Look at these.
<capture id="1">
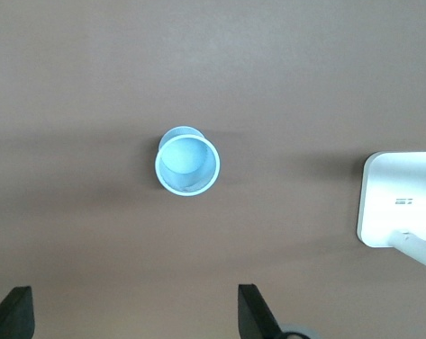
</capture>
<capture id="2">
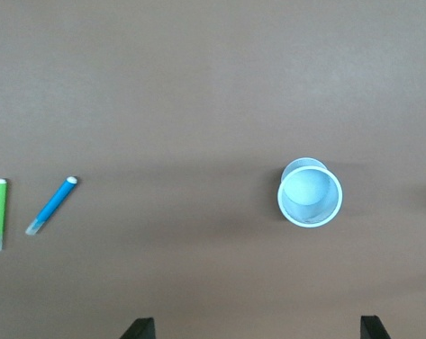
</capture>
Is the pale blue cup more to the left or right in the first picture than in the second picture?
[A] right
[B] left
[B] left
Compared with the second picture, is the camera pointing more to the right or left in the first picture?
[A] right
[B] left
[A] right
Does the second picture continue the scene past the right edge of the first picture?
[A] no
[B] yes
[A] no
